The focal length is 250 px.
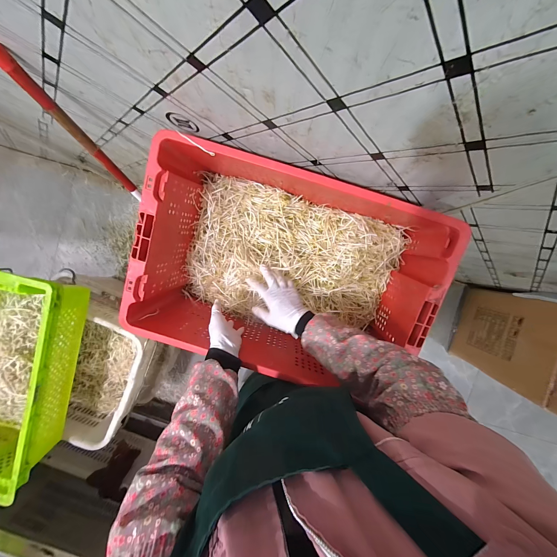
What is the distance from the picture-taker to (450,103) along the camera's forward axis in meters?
0.231

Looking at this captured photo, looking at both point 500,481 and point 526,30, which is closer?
point 526,30

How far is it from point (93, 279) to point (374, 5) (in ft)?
4.236

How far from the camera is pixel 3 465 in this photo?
730mm

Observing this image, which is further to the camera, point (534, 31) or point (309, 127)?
point (309, 127)

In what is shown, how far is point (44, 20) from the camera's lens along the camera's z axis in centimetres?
28.0

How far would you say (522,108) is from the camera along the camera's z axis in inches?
8.43

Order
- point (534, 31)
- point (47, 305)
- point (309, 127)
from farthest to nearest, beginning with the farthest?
1. point (47, 305)
2. point (309, 127)
3. point (534, 31)

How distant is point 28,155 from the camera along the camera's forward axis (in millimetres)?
1385

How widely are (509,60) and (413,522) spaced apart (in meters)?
0.342

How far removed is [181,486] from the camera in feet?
1.013

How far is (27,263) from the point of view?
1.378 metres

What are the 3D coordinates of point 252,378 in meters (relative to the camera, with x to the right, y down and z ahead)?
(-0.078, 0.300, 0.740)

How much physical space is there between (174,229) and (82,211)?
121.9 cm

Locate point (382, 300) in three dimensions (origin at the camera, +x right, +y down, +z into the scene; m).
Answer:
(0.264, 0.057, 0.626)

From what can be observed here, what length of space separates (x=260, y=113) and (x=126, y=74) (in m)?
0.190

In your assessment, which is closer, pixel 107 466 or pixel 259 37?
pixel 259 37

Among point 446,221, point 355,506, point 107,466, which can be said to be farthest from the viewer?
point 107,466

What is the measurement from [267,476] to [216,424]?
0.584 ft

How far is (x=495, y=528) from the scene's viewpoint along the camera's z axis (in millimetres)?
157

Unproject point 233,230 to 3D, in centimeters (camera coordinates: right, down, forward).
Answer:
(-11.7, -12.5, 63.9)

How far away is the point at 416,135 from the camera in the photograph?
0.289 m

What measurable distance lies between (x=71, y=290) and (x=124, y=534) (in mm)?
648
